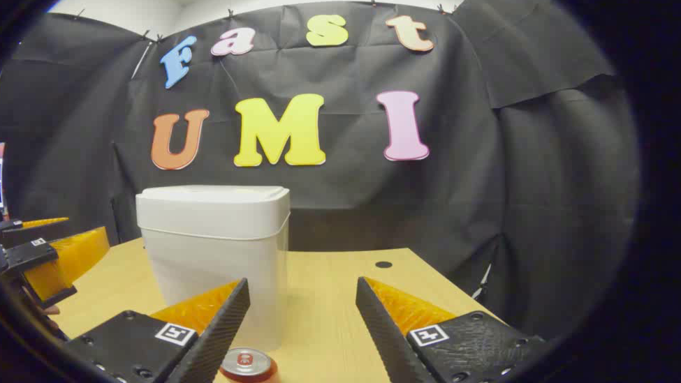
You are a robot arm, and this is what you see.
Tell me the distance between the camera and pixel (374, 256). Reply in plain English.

Pixel (374, 256) lies at roughly 74.6 cm from the camera.

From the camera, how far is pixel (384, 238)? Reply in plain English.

Along the camera's viewing axis, pixel (384, 238) is 80.3 cm out.

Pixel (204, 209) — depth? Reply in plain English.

By my estimate, pixel (204, 209) is 20.9 cm from the camera.

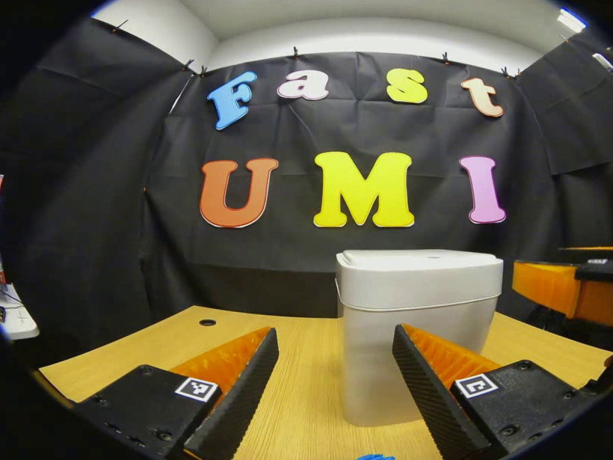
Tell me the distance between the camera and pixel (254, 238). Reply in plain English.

Pixel (254, 238) lies at roughly 78.6 cm from the camera.

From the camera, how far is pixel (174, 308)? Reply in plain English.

Along the camera's viewing axis, pixel (174, 308) is 79.2 cm out.

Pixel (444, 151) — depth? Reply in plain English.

By my estimate, pixel (444, 151) is 75.6 cm from the camera.

